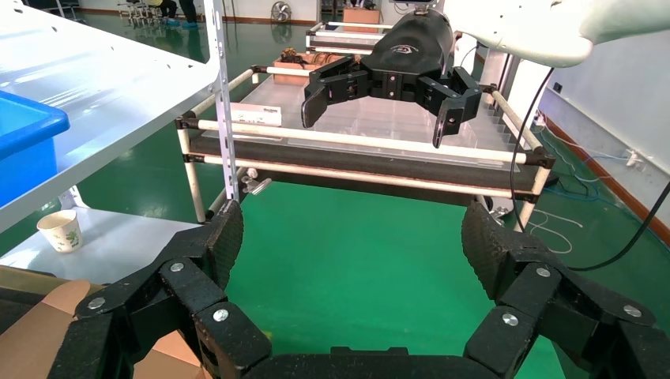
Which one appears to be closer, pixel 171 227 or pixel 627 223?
pixel 171 227

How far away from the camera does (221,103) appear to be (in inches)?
25.19

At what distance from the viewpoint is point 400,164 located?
99.6 centimetres

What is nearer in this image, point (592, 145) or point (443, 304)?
point (443, 304)

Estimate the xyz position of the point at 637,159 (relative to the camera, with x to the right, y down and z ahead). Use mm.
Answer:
(2061, -237, 2328)

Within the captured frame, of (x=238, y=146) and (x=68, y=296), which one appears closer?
(x=68, y=296)

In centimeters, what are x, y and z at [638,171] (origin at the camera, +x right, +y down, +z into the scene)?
(205.5, -14.9, 231.0)

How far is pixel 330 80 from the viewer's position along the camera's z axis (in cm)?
30.4

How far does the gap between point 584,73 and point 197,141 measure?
3.381 meters

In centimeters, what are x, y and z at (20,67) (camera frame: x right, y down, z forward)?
(-46.7, -18.7, 50.5)

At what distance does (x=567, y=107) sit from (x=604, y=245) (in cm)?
168.4

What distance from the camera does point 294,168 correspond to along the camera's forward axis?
101.1 cm

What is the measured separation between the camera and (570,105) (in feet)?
10.241

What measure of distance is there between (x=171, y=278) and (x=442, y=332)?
1.649 feet

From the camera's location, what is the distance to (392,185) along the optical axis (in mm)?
1026

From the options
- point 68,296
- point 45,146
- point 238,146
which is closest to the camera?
point 45,146

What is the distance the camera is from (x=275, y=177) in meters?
1.074

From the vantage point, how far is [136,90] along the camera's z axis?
1.708 ft

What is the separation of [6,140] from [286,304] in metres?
0.392

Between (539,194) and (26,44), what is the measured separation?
1.171m

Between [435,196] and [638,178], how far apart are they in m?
2.169

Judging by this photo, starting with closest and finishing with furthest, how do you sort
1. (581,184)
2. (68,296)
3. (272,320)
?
(68,296)
(272,320)
(581,184)

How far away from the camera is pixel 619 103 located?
2.551m
